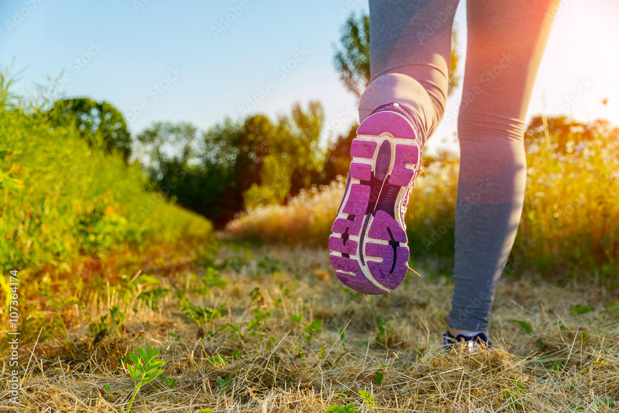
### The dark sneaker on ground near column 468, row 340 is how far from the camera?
836 millimeters

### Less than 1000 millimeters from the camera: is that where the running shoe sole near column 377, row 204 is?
Yes

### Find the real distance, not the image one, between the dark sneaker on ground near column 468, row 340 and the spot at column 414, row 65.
459 millimeters

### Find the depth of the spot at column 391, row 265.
683 millimeters

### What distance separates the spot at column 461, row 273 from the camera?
857 millimeters

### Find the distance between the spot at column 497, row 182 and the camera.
832 millimeters

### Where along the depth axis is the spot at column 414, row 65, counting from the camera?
785 millimeters

